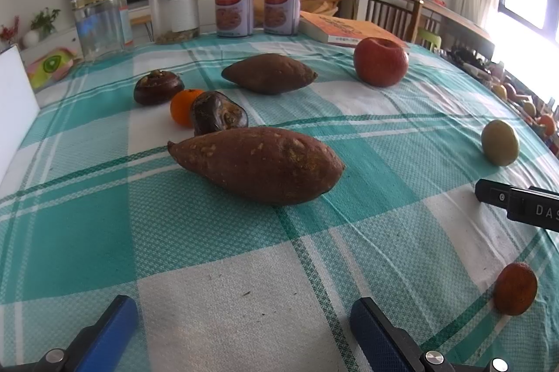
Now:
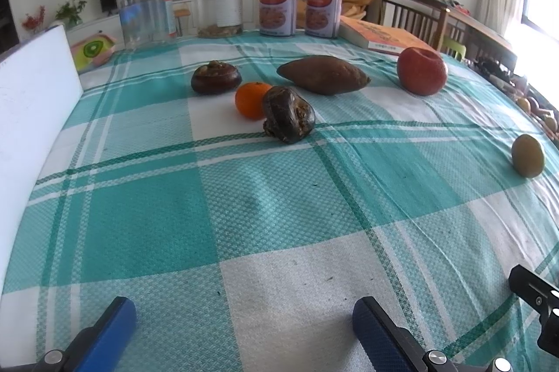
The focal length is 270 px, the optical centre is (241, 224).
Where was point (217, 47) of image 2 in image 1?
[170, 54]
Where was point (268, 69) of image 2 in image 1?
[215, 72]
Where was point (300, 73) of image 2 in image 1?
[243, 74]
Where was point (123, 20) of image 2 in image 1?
[81, 33]
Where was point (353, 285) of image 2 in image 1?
[273, 300]
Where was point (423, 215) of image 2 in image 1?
[367, 217]
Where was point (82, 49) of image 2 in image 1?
[42, 64]
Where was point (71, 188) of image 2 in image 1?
[19, 210]
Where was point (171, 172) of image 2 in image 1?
[103, 190]
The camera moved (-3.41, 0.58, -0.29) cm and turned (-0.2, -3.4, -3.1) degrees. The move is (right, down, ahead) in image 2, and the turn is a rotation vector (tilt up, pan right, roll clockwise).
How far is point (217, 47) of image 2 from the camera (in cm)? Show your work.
In image 1: (170, 54)
Lens distortion: too large to triangulate
Depth by eye ≈ 32.6 cm
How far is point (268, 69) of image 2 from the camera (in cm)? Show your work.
In image 1: (215, 72)
Lens distortion: too large to triangulate
Depth by eye ≈ 26.7 cm
